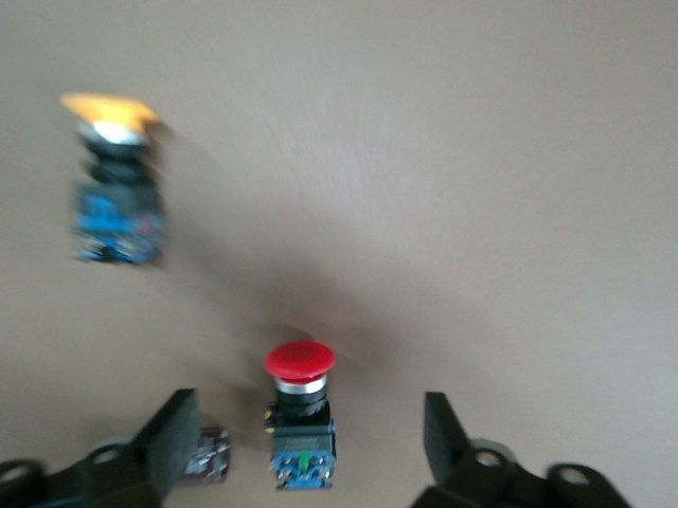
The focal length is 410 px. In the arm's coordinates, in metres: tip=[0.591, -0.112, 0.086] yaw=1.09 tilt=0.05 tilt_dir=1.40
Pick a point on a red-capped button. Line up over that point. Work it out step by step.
Red-capped button: pixel (300, 362)
Where the gripper would land: (315, 348)
Offset right in the picture ~ -0.009 m
Offset up in the picture ~ -0.005 m
Picture right, in the arm's axes = (cos(yaw), sin(yaw)) = (cos(1.09), sin(1.09)) = (0.462, 0.887)
Picture up, in the arm's axes = (-sin(yaw), cos(yaw)) = (-0.887, 0.462)
Move = offset right * picture right + offset up * picture up = -0.009 * (0.462, 0.887) + (-0.005) * (-0.887, 0.462) = (0.000, -0.010) m
Goal = tip + move = (0.591, -0.112) + (0.000, -0.010) = (0.591, -0.122) m
Length of the move = sqrt(0.000**2 + (-0.010)**2) = 0.010 m
Lined up before the move (within 0.02 m)? 0.010 < 0.02, so yes
